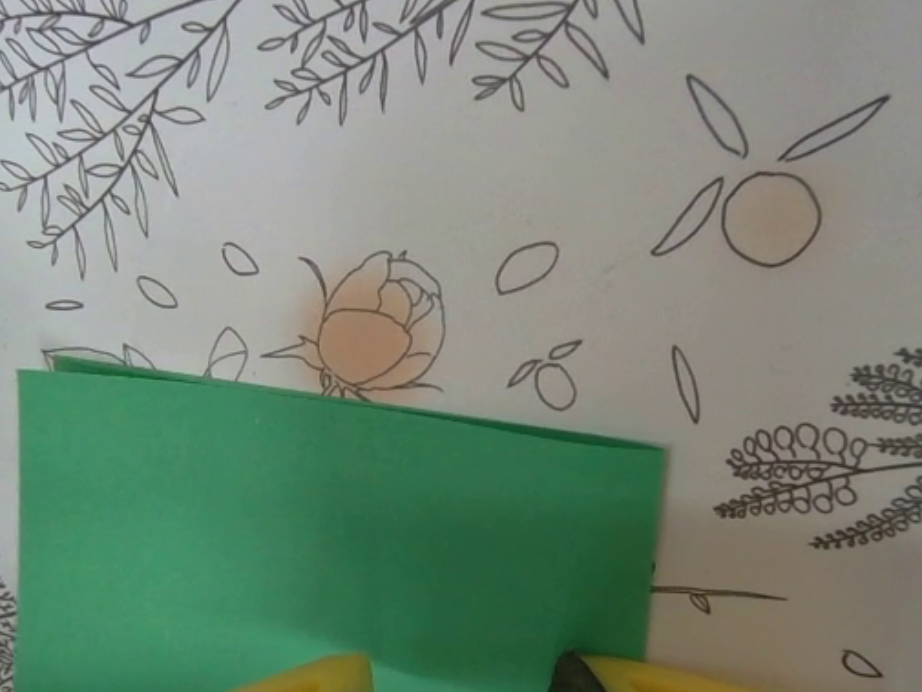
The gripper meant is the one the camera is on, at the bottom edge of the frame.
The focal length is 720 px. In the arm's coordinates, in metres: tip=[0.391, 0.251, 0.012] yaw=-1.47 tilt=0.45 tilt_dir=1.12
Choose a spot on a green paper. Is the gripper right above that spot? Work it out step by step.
Green paper: at (338, 521)
Going straight down, the gripper lands at: (483, 677)
Offset right in the image: about -0.020 m
Offset up in the image: about 0.020 m
Image right, in the arm's axes = (cos(yaw), sin(yaw)) = (cos(-1.47), sin(-1.47)) = (0.101, -0.995)
Image up, in the arm's axes = (-sin(yaw), cos(yaw)) = (0.995, 0.101)
Move = offset right * image right + offset up * image up = -0.020 * (0.101, -0.995) + 0.020 * (0.995, 0.101) = (0.018, 0.022) m
Goal = tip + move = (0.391, 0.251) + (0.018, 0.022) = (0.409, 0.273) m
Distance to move = sqrt(0.018^2 + 0.022^2) = 0.028 m
Lined up (within 0.02 m)? 0.028 >= 0.02, so no
